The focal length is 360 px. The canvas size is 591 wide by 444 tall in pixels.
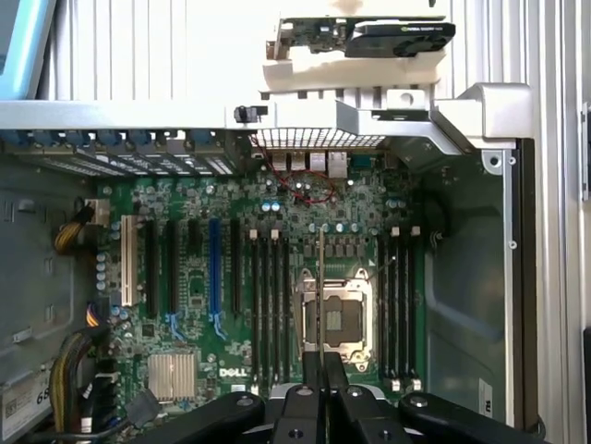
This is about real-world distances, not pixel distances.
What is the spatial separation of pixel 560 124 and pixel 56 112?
1.531ft

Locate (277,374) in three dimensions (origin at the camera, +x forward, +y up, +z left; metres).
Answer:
(0.355, -0.145, 0.017)

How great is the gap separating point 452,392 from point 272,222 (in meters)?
0.219

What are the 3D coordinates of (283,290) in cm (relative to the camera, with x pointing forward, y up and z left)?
(35.8, -6.3, 1.2)

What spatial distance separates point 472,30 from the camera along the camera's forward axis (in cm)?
39.2

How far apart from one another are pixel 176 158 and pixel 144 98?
146 millimetres

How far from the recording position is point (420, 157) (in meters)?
0.275

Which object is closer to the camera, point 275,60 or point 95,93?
point 275,60

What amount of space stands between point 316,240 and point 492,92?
19.9 centimetres

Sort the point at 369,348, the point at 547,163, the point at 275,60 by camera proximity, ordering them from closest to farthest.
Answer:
1. the point at 275,60
2. the point at 369,348
3. the point at 547,163

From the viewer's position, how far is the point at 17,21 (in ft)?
1.118

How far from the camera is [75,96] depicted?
1.206 ft

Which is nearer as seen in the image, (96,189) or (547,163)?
(96,189)

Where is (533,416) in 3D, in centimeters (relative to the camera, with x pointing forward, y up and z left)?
(21.2, -11.2, -14.1)

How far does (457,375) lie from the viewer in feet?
0.973

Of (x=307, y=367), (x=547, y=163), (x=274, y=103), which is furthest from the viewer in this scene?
(x=547, y=163)

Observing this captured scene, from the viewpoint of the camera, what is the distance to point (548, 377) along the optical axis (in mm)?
387

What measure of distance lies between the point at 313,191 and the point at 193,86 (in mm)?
167

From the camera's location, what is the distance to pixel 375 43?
32.1 centimetres

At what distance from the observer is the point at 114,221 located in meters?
0.353

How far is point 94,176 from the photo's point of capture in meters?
0.346

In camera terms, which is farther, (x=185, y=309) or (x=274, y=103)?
(x=185, y=309)

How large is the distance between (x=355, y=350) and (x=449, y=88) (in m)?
0.293
